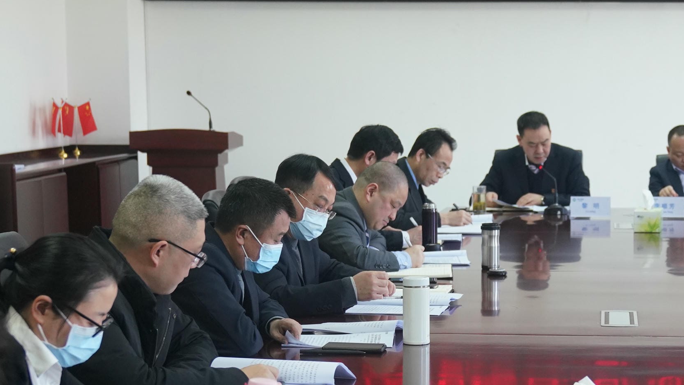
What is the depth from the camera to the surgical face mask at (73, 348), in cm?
353.4
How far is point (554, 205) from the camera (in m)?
9.401
